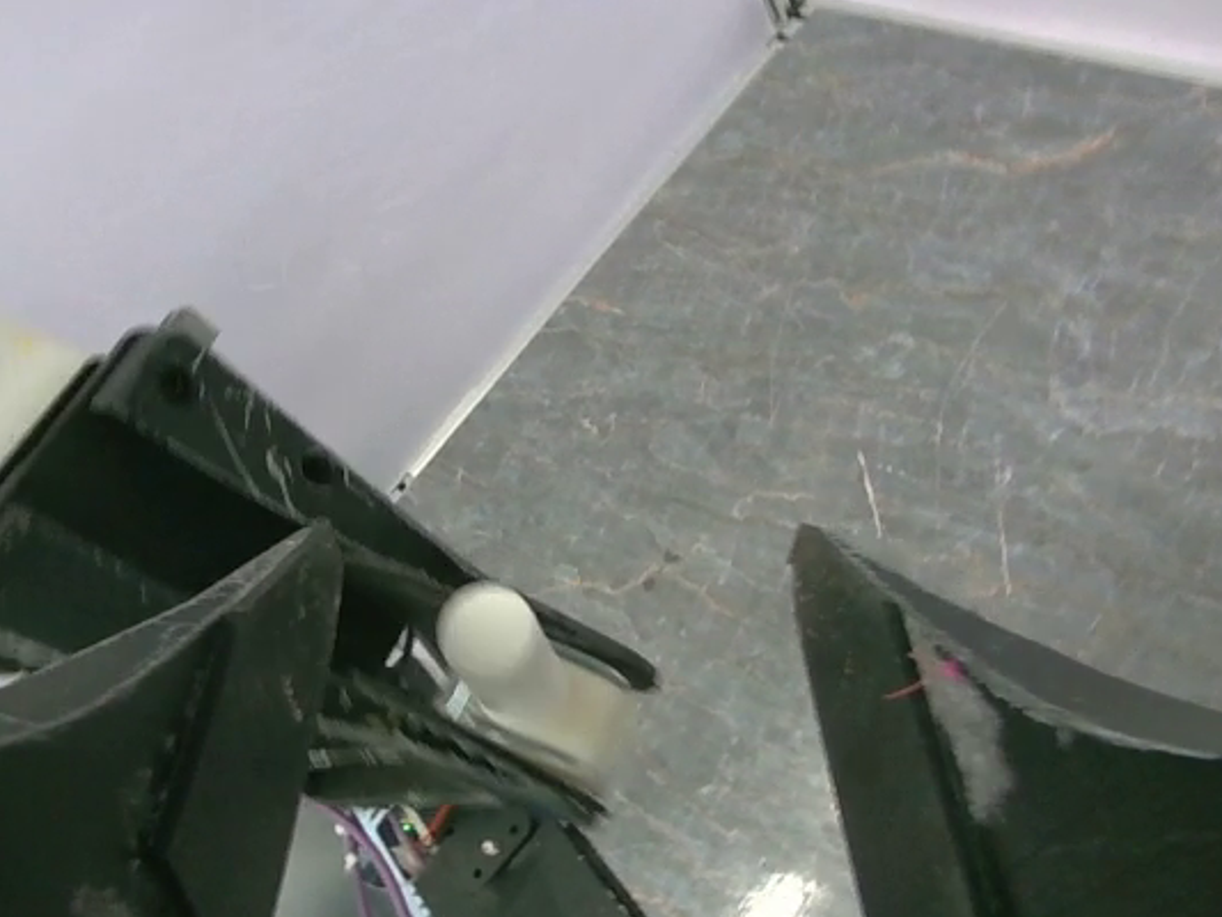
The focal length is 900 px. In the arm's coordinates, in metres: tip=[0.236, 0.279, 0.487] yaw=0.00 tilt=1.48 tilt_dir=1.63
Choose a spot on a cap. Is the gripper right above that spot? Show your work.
Cap: at (503, 654)
Where the gripper would land: (998, 875)
Gap right in the picture ~ -0.015 m
Gap up in the picture ~ -0.015 m, ignoring height (the point only appears above the landing spot because of the viewpoint)
Picture right, in the arm's axes = (cos(yaw), sin(yaw)) = (cos(0.00), sin(0.00)) = (1.000, 0.000)
Picture up, in the arm's axes = (-sin(yaw), cos(yaw)) = (0.000, 1.000)
Move = gap right * picture right + gap up * picture up = -0.015 * (1.000, 0.000) + (-0.015) * (0.000, 1.000) = (-0.015, -0.015) m
New position = tip + move = (0.236, 0.279) + (-0.015, -0.015) = (0.221, 0.264) m
Length of the move = sqrt((-0.015)**2 + (-0.015)**2) = 0.021 m
Lined up (within 0.02 m)? 0.021 >= 0.02, so no
